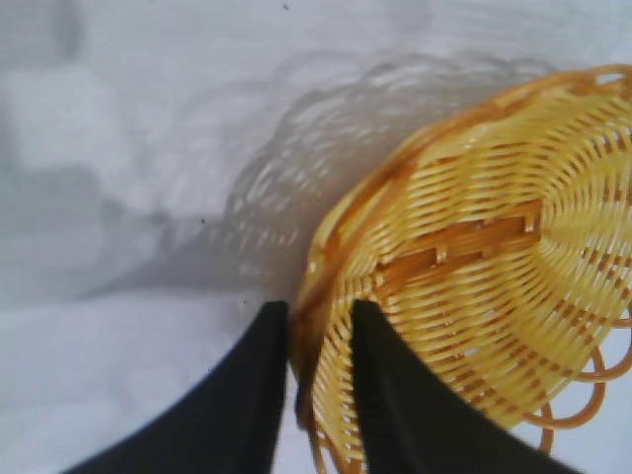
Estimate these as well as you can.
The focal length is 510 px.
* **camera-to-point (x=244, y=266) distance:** 15.3 centimetres
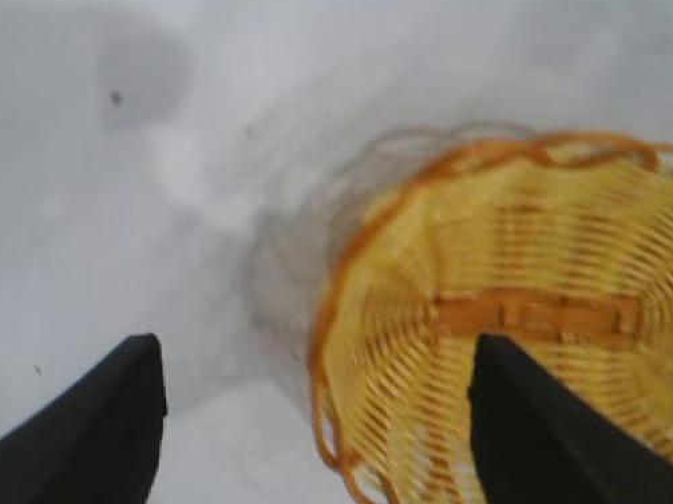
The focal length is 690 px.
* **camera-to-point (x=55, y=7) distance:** 18.6 centimetres
